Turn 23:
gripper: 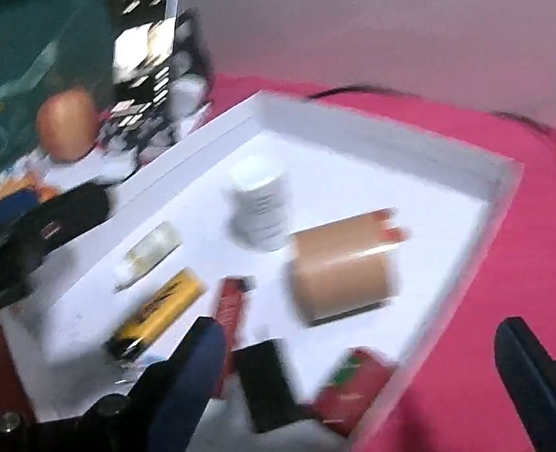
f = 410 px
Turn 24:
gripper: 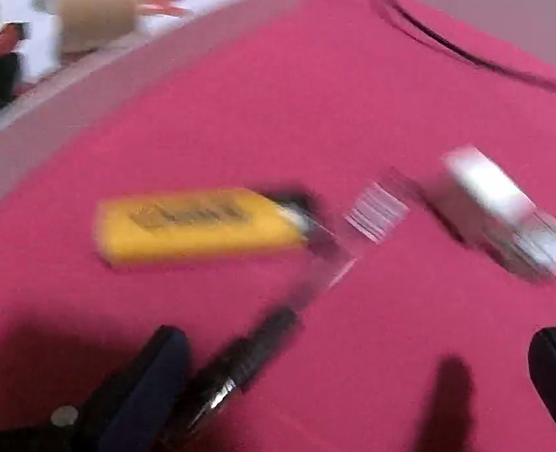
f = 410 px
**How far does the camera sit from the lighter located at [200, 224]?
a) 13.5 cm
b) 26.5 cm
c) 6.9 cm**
a) 13.5 cm

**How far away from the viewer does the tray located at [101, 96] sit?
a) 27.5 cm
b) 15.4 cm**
b) 15.4 cm

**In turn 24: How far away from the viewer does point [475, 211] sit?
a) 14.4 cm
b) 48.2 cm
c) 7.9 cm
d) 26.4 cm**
a) 14.4 cm

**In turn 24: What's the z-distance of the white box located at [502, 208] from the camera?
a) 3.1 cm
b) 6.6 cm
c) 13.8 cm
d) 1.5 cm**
c) 13.8 cm

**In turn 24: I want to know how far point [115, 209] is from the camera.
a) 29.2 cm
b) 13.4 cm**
b) 13.4 cm

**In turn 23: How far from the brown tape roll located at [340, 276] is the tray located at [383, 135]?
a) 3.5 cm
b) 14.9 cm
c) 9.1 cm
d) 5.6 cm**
b) 14.9 cm

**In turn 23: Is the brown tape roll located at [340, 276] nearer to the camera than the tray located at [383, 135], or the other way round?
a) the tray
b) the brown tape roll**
b) the brown tape roll

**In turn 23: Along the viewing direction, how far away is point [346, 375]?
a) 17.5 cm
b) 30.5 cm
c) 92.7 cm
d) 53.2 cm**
a) 17.5 cm

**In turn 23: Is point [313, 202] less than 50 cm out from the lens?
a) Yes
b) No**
a) Yes

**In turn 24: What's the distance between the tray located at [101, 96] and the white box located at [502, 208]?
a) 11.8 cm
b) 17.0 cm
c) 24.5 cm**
b) 17.0 cm

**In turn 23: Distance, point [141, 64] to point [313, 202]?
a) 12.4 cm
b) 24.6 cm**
b) 24.6 cm

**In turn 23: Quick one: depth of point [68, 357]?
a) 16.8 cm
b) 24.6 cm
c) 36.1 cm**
b) 24.6 cm

